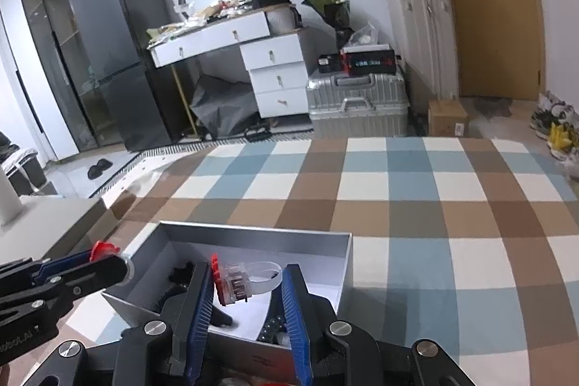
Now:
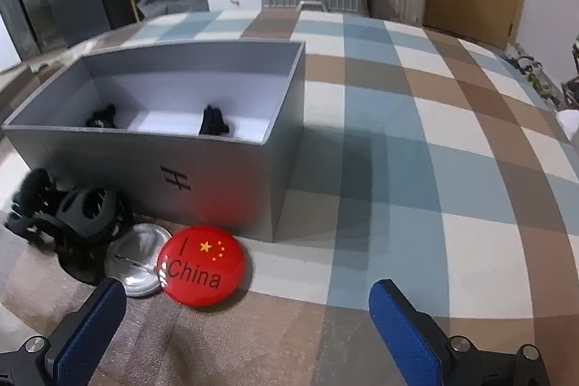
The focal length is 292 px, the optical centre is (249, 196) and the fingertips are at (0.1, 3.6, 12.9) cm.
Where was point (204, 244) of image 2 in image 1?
out of view
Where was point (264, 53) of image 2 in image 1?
[321, 241]
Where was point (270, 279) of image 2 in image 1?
out of view
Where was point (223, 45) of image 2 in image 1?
[286, 229]
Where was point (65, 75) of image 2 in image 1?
[149, 242]
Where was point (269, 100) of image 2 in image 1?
[329, 282]
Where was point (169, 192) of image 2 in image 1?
[252, 365]
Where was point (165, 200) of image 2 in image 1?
[248, 364]
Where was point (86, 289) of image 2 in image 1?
out of view
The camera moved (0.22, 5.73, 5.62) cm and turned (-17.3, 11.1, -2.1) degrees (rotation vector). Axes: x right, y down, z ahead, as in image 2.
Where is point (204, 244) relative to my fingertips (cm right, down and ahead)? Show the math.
Same point in image 1: out of view, so can't triangulate
Depth ≈ 13.8 cm
Right of the camera = (x − centre x) × depth / focal length = (204 − 249) × 13.8 / 292 = -2.1 cm
Down from the camera = (y − centre y) × depth / focal length = (244 − 196) × 13.8 / 292 = 2.3 cm
From the fingertips = (right, down, depth) − fingertips = (-2.1, 2.3, 13.8) − (0.1, 3.6, 12.9) = (-2.2, -1.3, 0.9) cm
Would the fingertips close on that exact spot? maybe
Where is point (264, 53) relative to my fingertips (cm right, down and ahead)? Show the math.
Same point in image 1: (321, 241)
Lens distortion: too large to triangulate
Depth ≈ 16.5 cm
Right of the camera ≈ 0.9 cm
Down from the camera ≈ -8.9 cm
From the fingertips = (right, down, depth) − fingertips = (0.9, -8.9, 16.5) − (0.1, 3.6, 12.9) = (0.8, -12.5, 3.6) cm
Would the fingertips close on that exact spot? no
